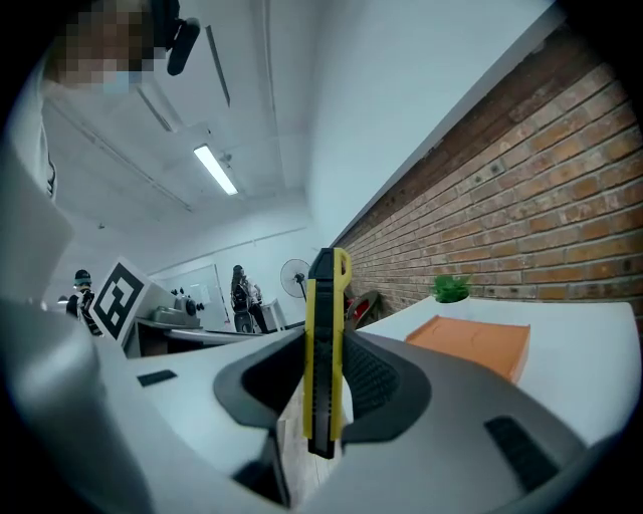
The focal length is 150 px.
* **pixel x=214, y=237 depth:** 311.0 cm.
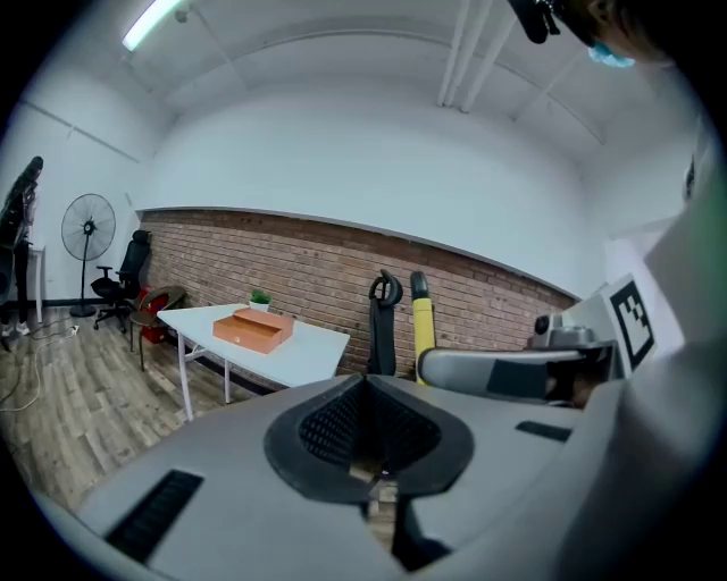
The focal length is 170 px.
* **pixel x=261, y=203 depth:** 105.6 cm.
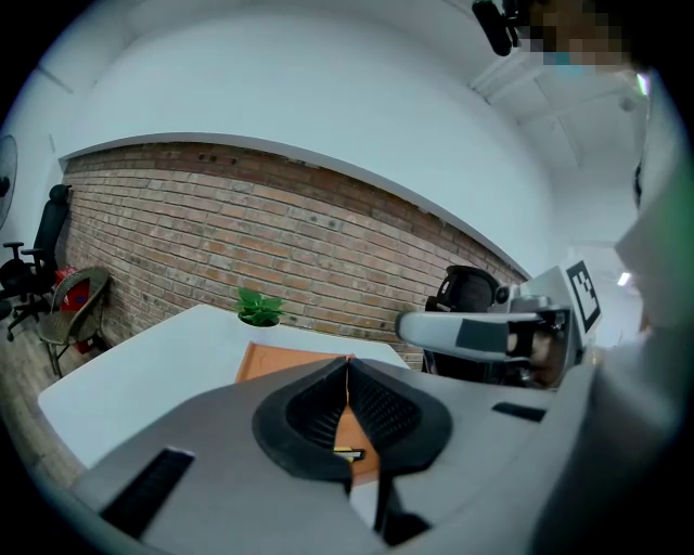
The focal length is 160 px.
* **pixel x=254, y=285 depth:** 67.5 cm.
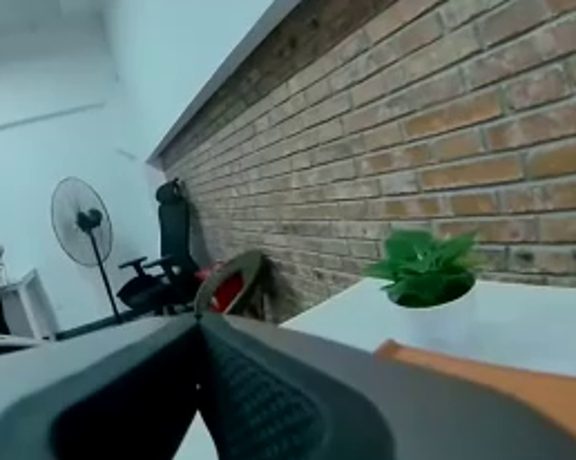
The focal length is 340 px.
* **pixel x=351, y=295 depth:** 71.2 cm.
